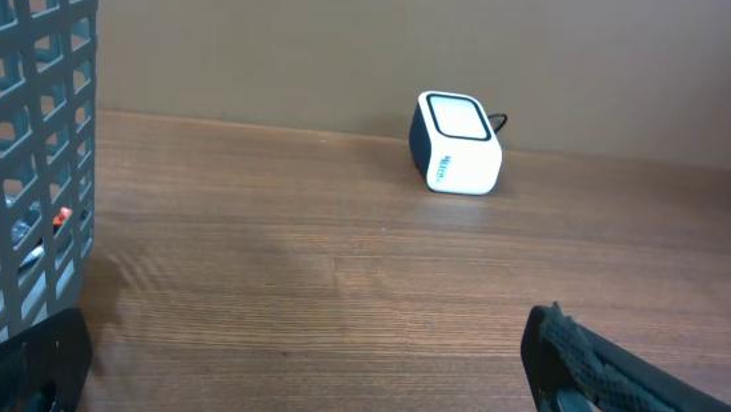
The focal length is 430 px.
Q: How wide do my fingers need to spread to hold the white scanner? Roughly is fine.
A: 12 centimetres, roughly.
